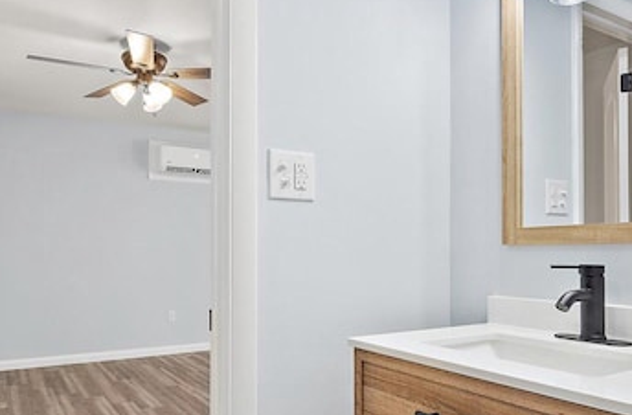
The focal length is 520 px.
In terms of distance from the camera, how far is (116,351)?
4.87 metres

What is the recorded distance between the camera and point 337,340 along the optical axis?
1.44 m

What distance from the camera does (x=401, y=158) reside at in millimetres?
1644

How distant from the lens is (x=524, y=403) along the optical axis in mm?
915

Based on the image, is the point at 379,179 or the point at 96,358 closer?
the point at 379,179

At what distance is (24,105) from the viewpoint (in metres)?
4.42

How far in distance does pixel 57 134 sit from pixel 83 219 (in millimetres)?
821

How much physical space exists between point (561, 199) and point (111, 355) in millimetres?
4530

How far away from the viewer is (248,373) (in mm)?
1251

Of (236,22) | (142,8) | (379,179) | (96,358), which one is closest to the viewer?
(236,22)

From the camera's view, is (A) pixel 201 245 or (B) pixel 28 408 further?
(A) pixel 201 245

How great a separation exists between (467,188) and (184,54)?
8.31ft

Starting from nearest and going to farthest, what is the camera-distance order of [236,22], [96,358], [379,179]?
[236,22]
[379,179]
[96,358]

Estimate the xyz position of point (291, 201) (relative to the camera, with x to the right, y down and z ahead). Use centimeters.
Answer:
(-7, -1, 138)

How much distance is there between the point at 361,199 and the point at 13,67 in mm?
3182

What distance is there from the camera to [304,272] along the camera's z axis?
139 cm

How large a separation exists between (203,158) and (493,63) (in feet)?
13.7

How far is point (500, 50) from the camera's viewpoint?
5.42 ft

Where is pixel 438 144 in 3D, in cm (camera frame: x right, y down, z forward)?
(39, -20, 175)

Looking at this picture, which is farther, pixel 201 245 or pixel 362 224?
pixel 201 245

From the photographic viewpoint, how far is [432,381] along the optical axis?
1072 mm

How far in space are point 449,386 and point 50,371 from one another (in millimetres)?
4393

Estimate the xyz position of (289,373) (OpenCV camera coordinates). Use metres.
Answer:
(-0.07, 0.44, 1.34)
